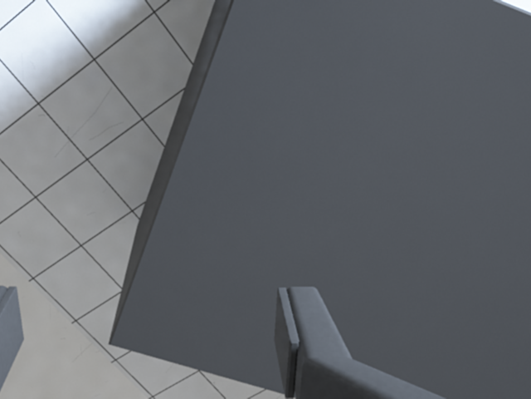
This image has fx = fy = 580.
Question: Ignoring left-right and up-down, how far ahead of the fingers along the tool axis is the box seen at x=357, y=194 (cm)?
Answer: 8.1cm in the pointing direction.

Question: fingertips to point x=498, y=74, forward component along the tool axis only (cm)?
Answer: It's 7.9cm.

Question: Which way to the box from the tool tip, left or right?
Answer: right

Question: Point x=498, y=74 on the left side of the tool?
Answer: No

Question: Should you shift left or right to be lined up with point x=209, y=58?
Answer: Easy: right.

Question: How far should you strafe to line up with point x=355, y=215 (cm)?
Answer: Maybe 6.2cm right.

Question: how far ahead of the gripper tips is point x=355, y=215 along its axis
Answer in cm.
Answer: Roughly 8.1cm.

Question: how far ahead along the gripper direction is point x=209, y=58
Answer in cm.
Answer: About 8.3cm along the axis.

